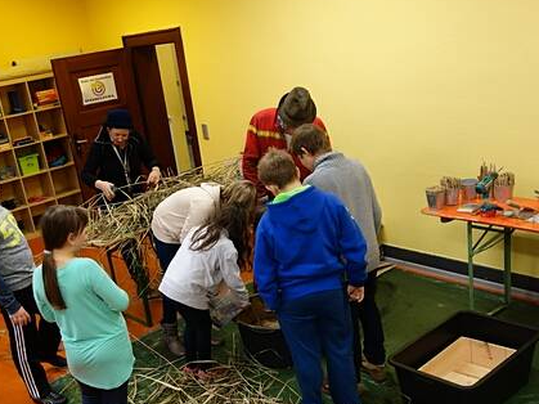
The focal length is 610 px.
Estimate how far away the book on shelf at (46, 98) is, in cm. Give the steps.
Edges: (34, 99), (58, 95)
Physical span: about 28.3 cm
Span in pixels = sqrt((58 - 34)^2 + (99 - 95)^2) = 24 px
Depth = focal length * physical span / span in pixels = 610 * 28.3 / 24 = 719.3 cm
